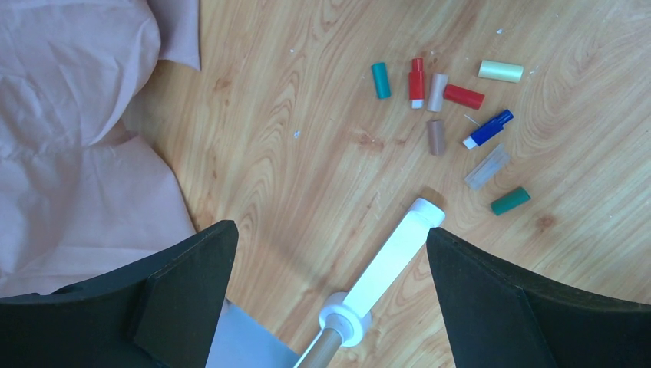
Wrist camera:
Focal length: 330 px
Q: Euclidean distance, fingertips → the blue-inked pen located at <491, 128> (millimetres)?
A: 185
